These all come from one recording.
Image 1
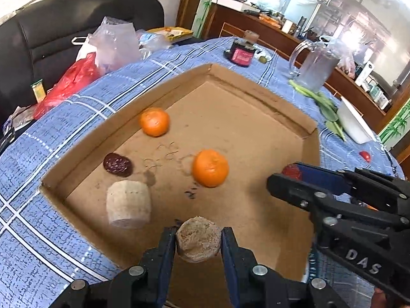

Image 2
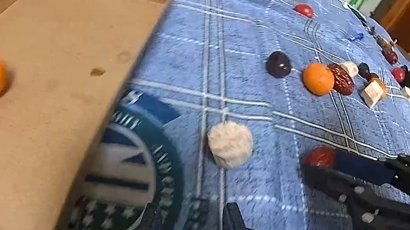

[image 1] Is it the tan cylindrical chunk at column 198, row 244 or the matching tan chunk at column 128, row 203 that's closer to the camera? the tan cylindrical chunk
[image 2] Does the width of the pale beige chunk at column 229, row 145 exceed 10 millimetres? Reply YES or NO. YES
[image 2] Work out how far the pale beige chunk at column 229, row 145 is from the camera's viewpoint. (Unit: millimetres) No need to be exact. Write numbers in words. one hundred fifty-three millimetres
